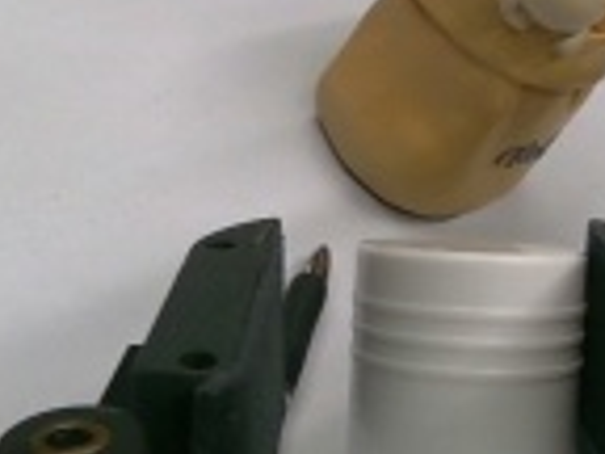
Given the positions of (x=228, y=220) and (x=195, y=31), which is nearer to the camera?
(x=228, y=220)

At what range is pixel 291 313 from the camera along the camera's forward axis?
0.238 m

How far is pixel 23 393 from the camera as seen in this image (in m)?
0.205

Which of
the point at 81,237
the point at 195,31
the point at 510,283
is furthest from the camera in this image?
the point at 195,31

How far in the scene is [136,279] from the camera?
23.7cm

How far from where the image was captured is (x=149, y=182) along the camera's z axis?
0.855 ft

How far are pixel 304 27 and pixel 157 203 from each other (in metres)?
0.115

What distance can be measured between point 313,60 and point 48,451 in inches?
10.82

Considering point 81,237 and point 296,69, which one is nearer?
point 81,237

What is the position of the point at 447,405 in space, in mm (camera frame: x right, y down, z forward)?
(13, 16, 82)

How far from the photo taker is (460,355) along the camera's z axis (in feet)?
0.270

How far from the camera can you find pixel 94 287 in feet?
0.757

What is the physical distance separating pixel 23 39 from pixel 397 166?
0.117 metres

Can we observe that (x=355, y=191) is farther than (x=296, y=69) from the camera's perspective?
No

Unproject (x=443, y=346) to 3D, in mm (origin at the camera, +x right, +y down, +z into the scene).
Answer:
(13, 11, 83)

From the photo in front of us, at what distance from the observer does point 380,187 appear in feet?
0.939

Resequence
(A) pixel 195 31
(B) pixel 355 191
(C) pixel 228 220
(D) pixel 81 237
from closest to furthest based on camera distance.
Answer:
(D) pixel 81 237 → (C) pixel 228 220 → (B) pixel 355 191 → (A) pixel 195 31

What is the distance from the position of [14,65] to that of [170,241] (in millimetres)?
72

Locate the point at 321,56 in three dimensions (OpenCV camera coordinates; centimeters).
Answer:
(0.7, -6.1, 33.4)

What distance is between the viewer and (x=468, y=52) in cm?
25.5

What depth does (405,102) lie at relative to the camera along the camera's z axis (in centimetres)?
27.1

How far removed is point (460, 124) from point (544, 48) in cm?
3.3

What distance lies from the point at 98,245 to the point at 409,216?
0.340 ft
